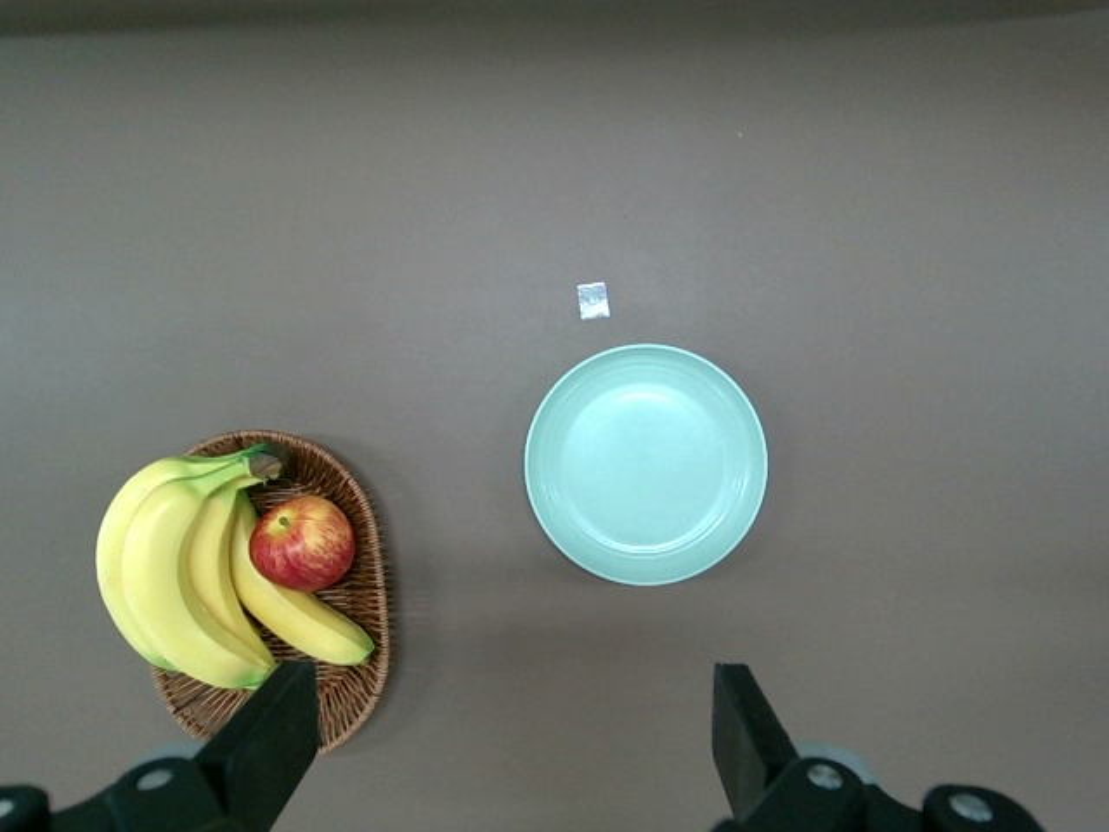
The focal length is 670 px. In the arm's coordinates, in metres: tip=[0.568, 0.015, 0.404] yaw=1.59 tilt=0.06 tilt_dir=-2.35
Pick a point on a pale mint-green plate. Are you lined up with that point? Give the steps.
Pale mint-green plate: at (645, 455)
Where the gripper would land: (567, 474)
Gap right in the image ≈ 0.065 m
Gap up in the image ≈ 0.016 m
Image right, in the arm's axes = (cos(yaw), sin(yaw)) = (cos(1.59), sin(1.59)) = (-0.019, 1.000)
Image up, in the arm's axes = (-sin(yaw), cos(yaw)) = (-1.000, -0.019)
Move = gap right · image right + gap up · image up = 0.065 · (-0.019, 1.000) + 0.016 · (-1.000, -0.019) = (-0.017, 0.065) m
Target = tip + move = (0.568, 0.015) + (-0.017, 0.065) = (0.551, 0.080) m
Length of the move = √((-0.017)² + 0.065²) = 0.067 m
Lined up (within 0.02 m)? 0.067 ≥ 0.02, so no
